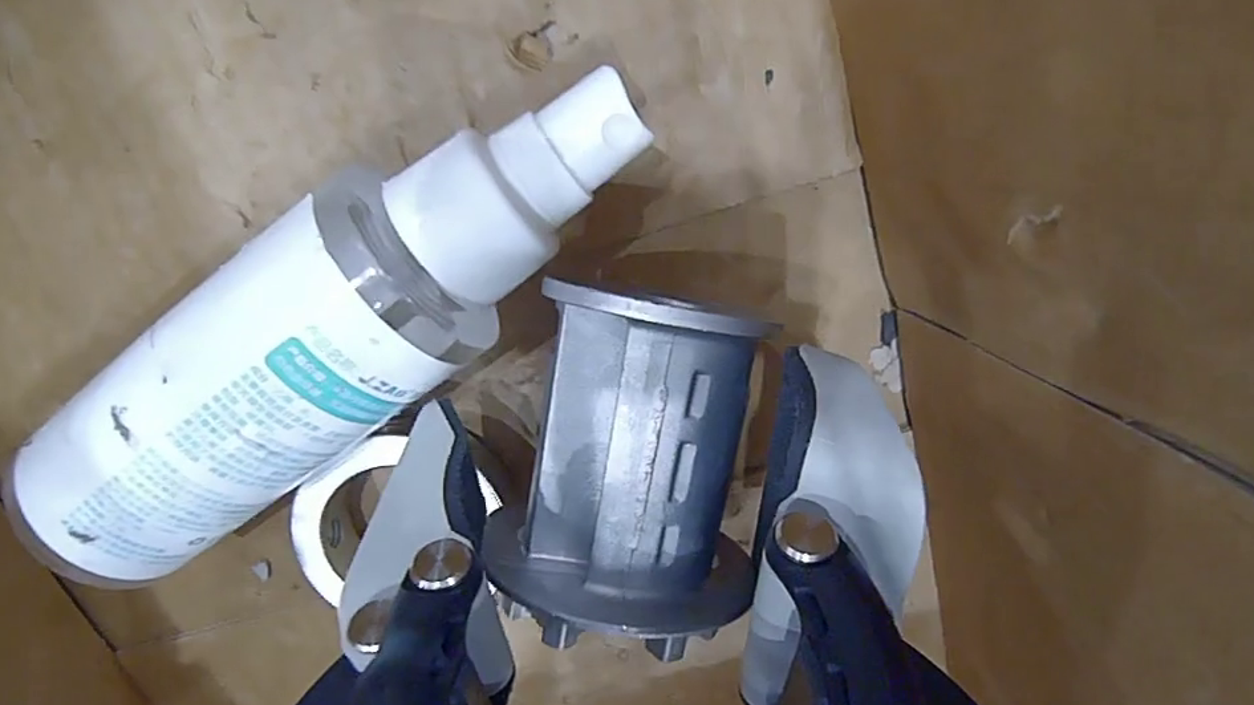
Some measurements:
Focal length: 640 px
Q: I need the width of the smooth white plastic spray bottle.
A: 3.6 centimetres
